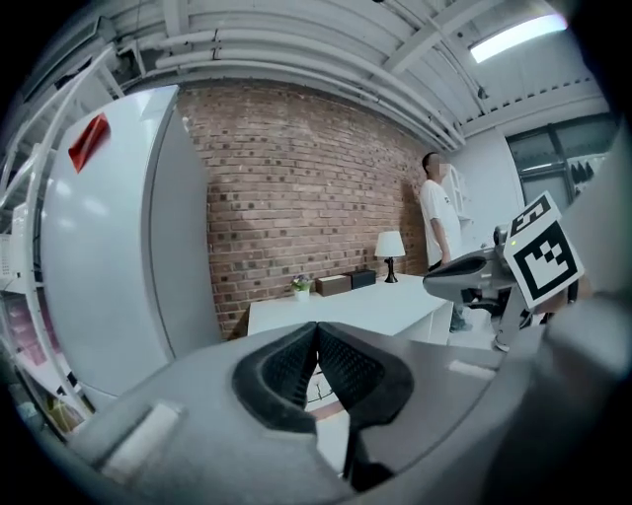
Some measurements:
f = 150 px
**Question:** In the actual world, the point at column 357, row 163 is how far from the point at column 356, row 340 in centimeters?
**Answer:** 138.7

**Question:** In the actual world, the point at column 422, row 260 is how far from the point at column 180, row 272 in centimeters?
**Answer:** 198.8

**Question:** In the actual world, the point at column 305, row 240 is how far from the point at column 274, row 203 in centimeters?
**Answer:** 30.9

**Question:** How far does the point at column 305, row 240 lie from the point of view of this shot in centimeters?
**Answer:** 97.3

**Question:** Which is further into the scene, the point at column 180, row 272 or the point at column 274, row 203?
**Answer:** point at column 274, row 203

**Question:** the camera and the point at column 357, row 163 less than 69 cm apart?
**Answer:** no

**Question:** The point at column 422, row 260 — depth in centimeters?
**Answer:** 150.3

